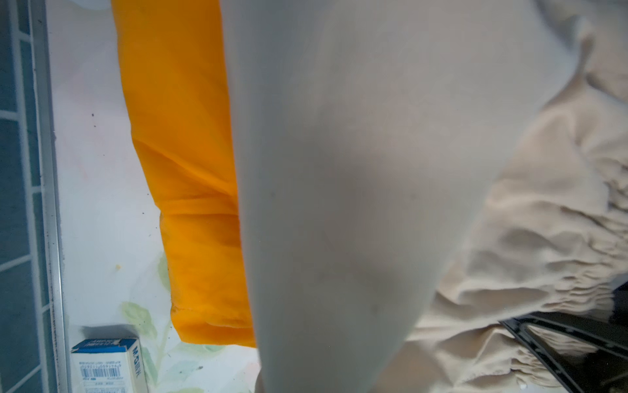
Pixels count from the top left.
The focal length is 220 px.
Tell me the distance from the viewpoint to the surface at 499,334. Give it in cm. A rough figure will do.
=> about 19 centimeters
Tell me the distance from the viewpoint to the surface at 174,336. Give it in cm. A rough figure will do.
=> about 21 centimeters
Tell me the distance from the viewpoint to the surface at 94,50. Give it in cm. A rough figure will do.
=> about 16 centimeters
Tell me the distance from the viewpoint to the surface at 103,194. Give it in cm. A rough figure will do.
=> about 18 centimeters
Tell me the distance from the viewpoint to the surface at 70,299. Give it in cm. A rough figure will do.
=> about 19 centimeters
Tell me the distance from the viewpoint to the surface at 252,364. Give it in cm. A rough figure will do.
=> about 22 centimeters
